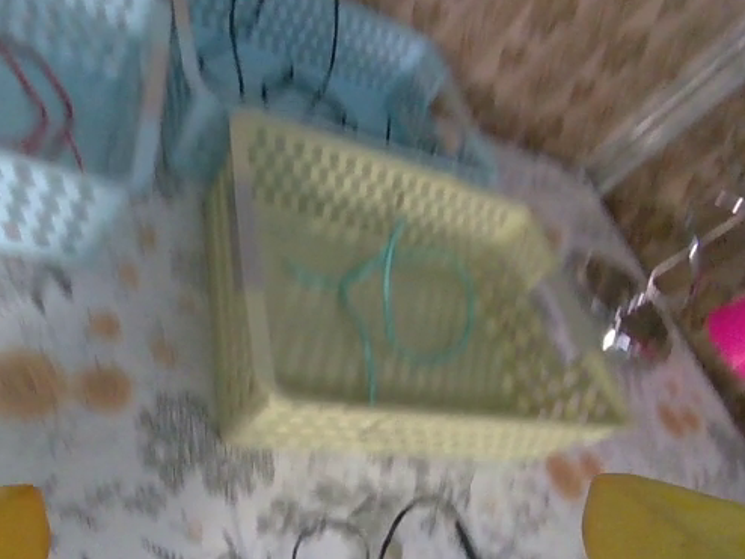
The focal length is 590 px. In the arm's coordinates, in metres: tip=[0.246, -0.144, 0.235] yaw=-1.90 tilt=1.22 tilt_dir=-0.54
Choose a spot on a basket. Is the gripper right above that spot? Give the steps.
Basket: pixel (306, 196)
Going straight down, the gripper lands: below the image
Error right in the image ≈ 0.099 m
Error up in the image ≈ 0.318 m
Image right, in the arm's axes = (cos(yaw), sin(yaw)) = (cos(-1.90), sin(-1.90)) = (-0.323, -0.946)
Image up, in the arm's axes = (-sin(yaw), cos(yaw)) = (0.946, -0.323)
Move = error right * image right + error up * image up = 0.099 * (-0.323, -0.946) + 0.318 * (0.946, -0.323) = (0.269, -0.196) m
Target = tip + move = (0.246, -0.144) + (0.269, -0.196) = (0.515, -0.340) m
Distance to move = sqrt(0.269^2 + (-0.196)^2) = 0.333 m
Lined up (within 0.02 m)? 0.333 >= 0.02, so no
